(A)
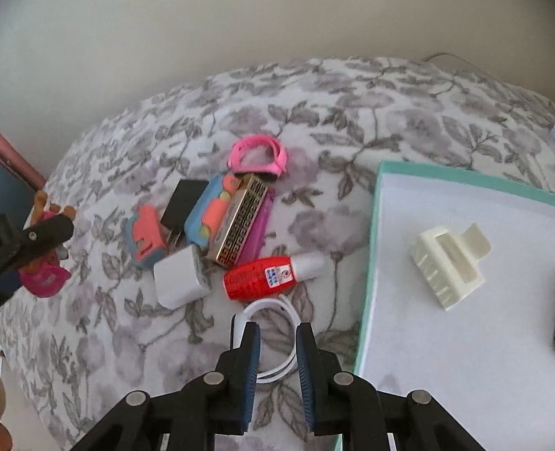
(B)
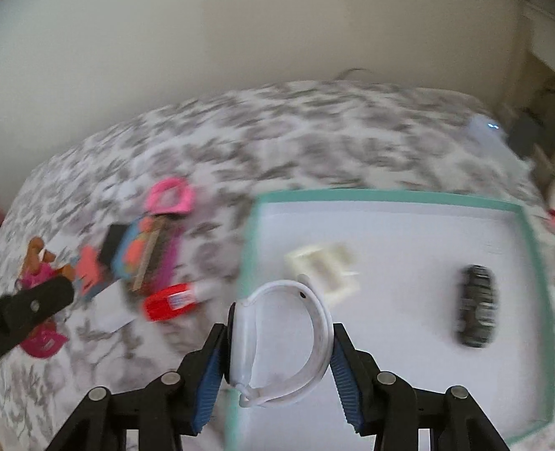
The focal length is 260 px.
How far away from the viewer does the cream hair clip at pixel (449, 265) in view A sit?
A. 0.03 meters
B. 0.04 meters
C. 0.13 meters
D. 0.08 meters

C

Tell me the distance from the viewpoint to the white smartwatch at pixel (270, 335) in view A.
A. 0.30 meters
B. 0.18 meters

B

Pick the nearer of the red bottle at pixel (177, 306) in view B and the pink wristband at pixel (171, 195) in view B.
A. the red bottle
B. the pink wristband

A

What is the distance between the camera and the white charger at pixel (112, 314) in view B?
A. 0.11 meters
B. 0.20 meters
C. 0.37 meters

B

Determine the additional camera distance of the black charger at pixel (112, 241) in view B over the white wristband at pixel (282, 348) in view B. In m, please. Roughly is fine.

0.06 meters

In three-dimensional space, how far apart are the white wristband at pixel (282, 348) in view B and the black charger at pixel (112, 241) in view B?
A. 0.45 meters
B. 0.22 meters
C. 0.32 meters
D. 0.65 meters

B

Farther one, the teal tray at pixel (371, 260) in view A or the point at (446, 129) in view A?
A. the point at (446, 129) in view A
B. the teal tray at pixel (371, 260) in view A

A

